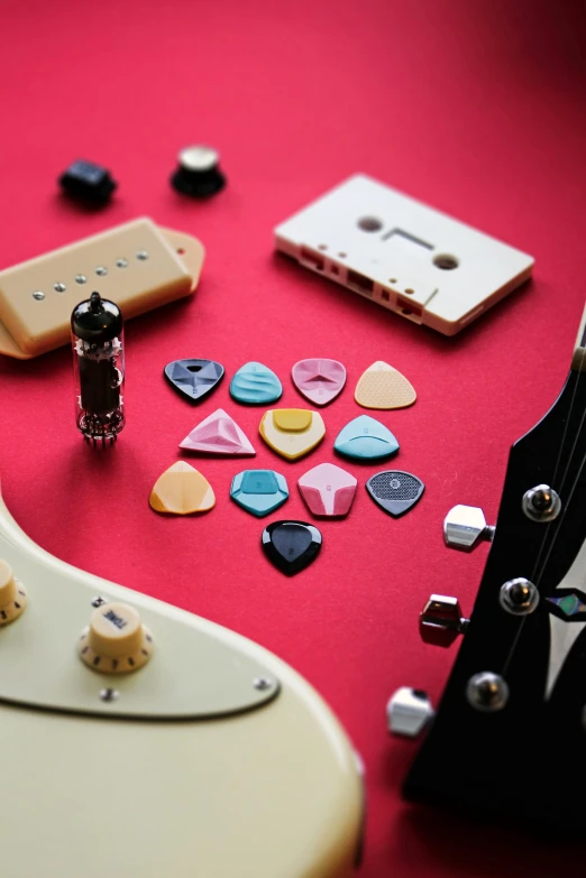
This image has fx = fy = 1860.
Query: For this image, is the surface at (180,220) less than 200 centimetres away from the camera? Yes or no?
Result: yes
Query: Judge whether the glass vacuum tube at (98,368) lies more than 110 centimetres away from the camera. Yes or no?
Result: no
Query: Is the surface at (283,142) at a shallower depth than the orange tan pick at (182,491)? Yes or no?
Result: no
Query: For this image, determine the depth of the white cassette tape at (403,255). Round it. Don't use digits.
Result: ninety centimetres
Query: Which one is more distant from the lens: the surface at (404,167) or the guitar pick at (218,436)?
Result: the surface at (404,167)
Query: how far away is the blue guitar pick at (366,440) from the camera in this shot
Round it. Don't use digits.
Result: eighty-one centimetres
